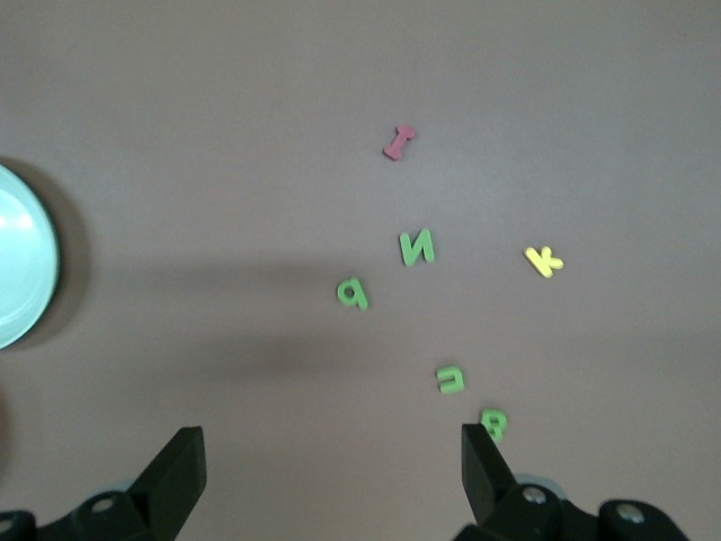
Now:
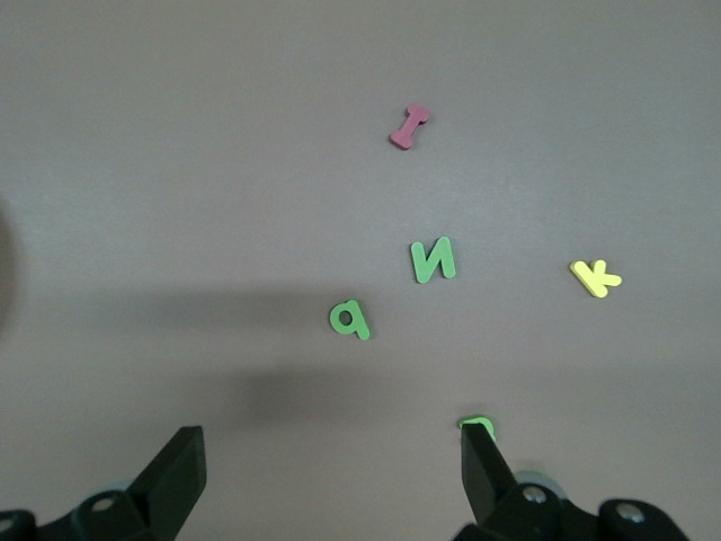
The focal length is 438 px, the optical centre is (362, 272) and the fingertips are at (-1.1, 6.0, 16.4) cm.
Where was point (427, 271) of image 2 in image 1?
[412, 256]
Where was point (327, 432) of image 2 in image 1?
[333, 382]
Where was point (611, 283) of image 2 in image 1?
[555, 266]
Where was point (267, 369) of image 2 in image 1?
[286, 331]
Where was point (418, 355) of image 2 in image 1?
[405, 322]
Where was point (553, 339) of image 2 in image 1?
[510, 310]
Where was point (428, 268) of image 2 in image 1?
[413, 254]
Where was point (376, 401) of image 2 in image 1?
[372, 358]
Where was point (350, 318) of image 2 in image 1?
[353, 292]
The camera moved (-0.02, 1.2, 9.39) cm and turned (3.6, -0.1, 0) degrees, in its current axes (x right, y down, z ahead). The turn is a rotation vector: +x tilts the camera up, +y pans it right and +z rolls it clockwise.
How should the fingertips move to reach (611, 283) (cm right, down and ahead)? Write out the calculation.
Same point in image 1: (555, 266)
Lens distortion: small
Without the rotation = (555, 266) rotated by (-3.6, 0.1, 0) degrees = (556, 294)
Disparity in x = 556 - 611 = -55 px
Pixels from centre = 556 - 362 = 194 px
Depth = (focal length × move right - pixels from centre × move ahead) / disparity = (438 × (-0.02) - 194 × 9.39) / (-55) = (-8.76 - 1821.66) / (-55) = -1830.42 / (-55) = 33.3 cm
Right of the camera ≈ 19.1 cm
Down from the camera ≈ 0.9 cm
From the fingertips = (right, down, depth) - fingertips = (19.1, 0.9, 33.3) - (-1.1, 6.0, 16.4) = (20.2, -5.1, 16.9) cm
Would closing now pinch that exact spot? no
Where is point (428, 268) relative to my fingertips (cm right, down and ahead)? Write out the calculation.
Same point in image 1: (413, 254)
Lens distortion: small, but there's too little parallax to triangulate reliably
Depth ≈ 32.8 cm
Right of the camera = (x - centre x) × depth / focal length = (428 - 362) × 32.8 / 438 = 4.9 cm
Down from the camera = (y - centre y) × depth / focal length = (268 - 272) × 32.8 / 438 = -0.3 cm
From the fingertips = (right, down, depth) - fingertips = (4.9, -0.3, 32.8) - (-1.1, 6.0, 16.4) = (6.0, -6.3, 16.4) cm
Would closing now pinch that exact spot? no
